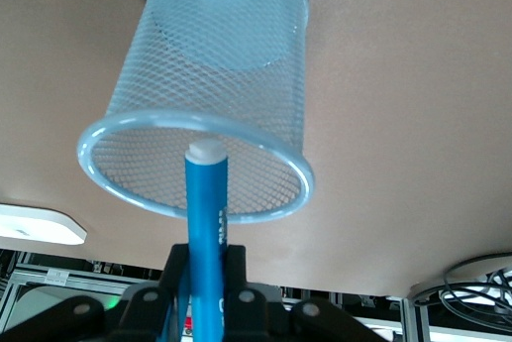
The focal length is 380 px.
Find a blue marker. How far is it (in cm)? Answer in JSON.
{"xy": [206, 157], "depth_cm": 12.5}
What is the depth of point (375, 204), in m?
0.381
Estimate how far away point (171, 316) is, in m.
0.121
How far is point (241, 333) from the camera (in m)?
0.095
